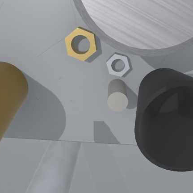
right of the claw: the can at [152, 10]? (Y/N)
Y
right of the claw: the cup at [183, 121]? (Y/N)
Y
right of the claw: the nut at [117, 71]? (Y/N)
Y
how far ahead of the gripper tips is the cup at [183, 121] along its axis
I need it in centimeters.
The cup at [183, 121] is 10.7cm ahead.
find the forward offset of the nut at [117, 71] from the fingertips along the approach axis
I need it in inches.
Approximately 5.1in.
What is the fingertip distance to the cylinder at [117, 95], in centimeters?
Estimated at 9.9cm.
